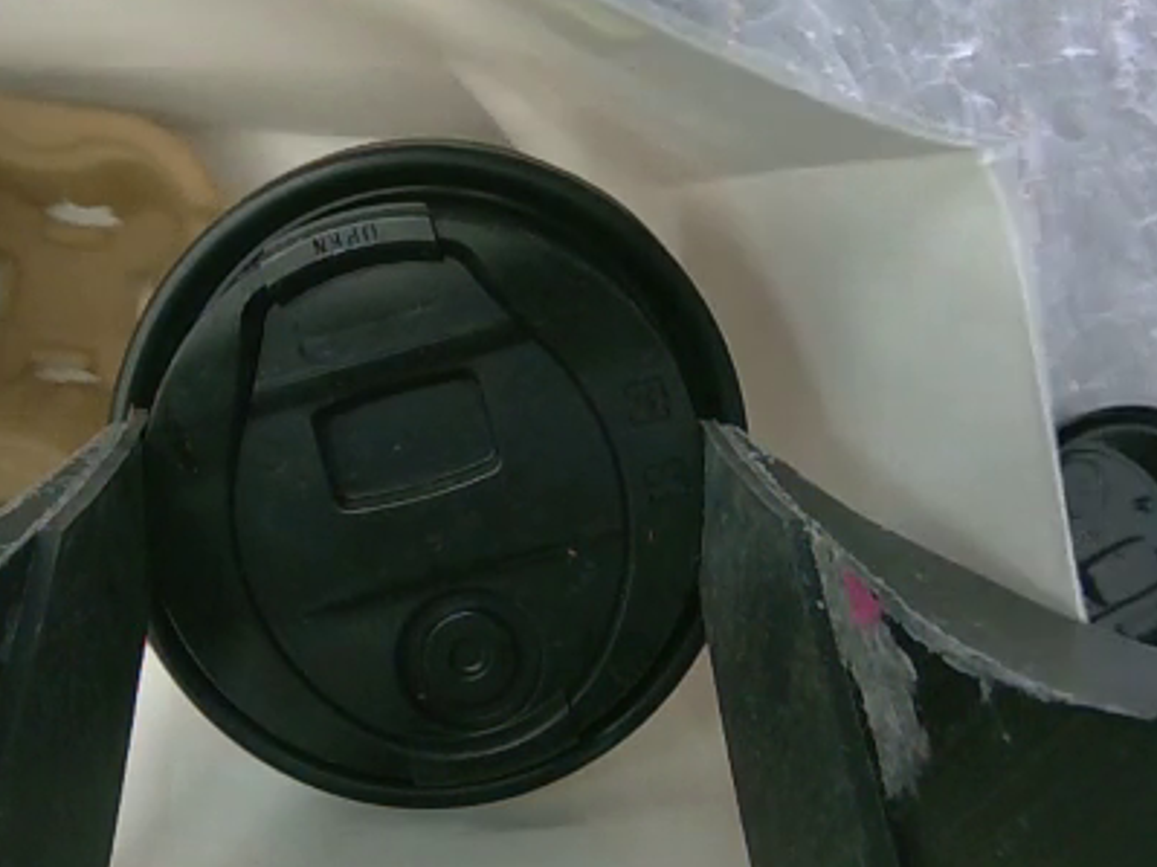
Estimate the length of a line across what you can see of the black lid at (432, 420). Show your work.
Actual size ~ 8.4 cm
Endpoints: (394, 147), (486, 799)
Size in pixels = sqrt((486 - 394)**2 + (799 - 147)**2) = 658 px
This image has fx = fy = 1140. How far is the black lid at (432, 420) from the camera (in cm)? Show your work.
Distance from the camera = focal length * actual size / size in pixels = 1140 * 8.4 / 658 = 14.6 cm
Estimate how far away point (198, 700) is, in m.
0.14
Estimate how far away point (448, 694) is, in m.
0.14
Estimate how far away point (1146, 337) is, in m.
0.38
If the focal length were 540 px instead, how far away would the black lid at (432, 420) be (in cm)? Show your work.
Distance from the camera = focal length * actual size / size in pixels = 540 * 8.4 / 658 = 6.9 cm
